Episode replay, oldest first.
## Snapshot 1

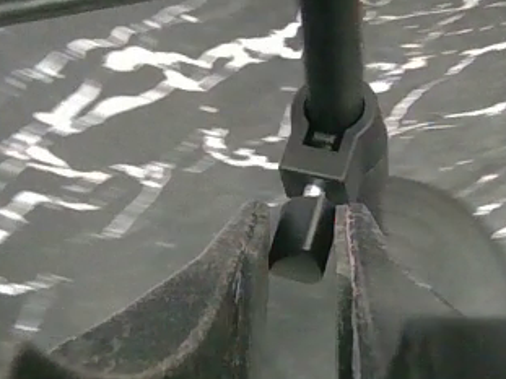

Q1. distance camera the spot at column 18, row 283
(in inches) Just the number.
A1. 12.8

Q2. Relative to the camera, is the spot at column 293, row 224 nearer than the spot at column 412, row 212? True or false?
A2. True

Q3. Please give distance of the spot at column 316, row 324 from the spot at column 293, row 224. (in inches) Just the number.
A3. 5.7

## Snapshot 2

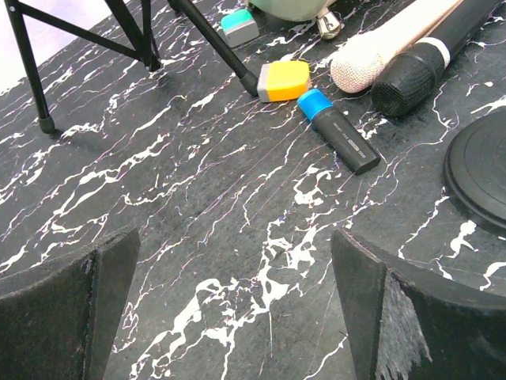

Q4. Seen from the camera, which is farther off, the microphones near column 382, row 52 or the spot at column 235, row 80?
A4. spot at column 235, row 80

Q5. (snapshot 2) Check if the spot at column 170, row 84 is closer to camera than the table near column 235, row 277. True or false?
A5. False

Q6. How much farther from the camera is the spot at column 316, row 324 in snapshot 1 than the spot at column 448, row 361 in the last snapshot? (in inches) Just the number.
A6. 8.7

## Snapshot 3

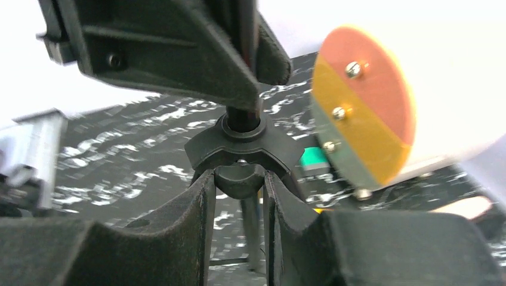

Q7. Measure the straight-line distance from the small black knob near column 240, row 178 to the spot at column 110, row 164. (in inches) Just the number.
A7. 18.5

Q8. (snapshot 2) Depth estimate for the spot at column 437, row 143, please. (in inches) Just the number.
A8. 11.3

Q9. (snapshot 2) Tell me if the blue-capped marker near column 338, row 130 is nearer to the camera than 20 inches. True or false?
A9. True

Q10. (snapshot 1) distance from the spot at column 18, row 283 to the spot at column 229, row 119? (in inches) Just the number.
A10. 4.6

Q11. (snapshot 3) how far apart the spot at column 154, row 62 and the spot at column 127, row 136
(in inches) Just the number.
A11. 19.6

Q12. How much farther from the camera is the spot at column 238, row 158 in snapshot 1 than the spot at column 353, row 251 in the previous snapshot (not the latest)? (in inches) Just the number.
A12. 8.3

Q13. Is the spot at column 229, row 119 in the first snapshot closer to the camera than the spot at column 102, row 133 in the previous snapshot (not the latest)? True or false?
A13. True

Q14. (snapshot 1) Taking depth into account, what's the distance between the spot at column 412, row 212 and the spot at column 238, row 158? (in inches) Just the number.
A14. 3.3

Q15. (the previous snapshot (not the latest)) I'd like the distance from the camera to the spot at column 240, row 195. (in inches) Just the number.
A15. 12.4

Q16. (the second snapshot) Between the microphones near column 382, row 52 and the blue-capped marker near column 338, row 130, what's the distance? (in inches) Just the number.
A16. 3.3

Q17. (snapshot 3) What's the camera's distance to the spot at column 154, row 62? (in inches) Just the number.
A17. 4.6

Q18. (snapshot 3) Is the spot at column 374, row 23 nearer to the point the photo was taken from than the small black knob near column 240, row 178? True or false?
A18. False

